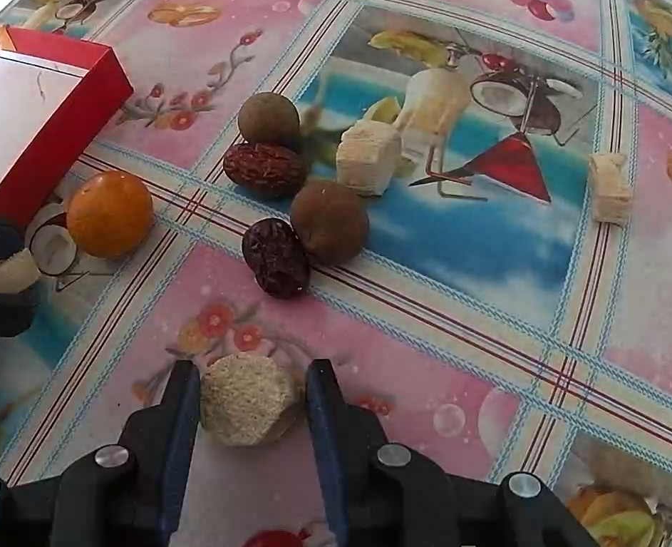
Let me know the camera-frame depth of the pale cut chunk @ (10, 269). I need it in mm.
About 134 millimetres.
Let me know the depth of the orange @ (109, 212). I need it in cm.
About 13.0 centimetres.
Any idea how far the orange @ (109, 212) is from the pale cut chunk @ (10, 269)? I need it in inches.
About 2.1 inches.
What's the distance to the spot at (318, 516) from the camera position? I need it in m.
About 0.112 metres.
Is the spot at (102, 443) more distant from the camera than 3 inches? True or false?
True.
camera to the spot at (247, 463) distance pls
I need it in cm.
About 11.9 centimetres.
